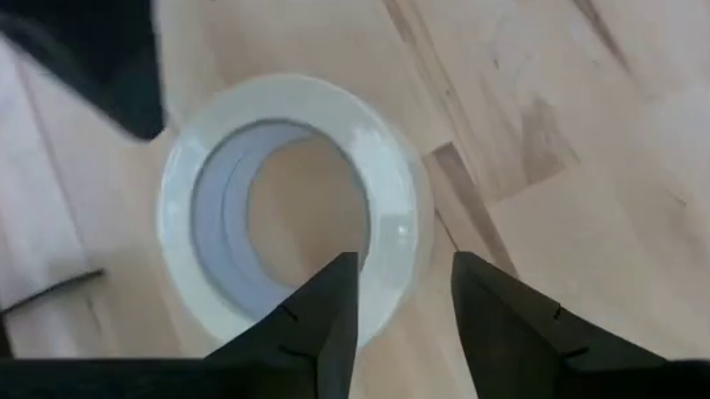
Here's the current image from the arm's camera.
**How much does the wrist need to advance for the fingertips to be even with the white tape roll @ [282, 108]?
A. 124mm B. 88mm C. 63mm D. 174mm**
C.

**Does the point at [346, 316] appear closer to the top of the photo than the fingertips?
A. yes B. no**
B.

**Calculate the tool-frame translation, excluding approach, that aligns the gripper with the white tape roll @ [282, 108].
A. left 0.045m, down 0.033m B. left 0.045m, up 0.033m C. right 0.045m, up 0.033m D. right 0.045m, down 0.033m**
B.

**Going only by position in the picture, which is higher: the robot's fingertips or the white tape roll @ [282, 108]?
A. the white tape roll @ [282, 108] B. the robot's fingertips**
A.

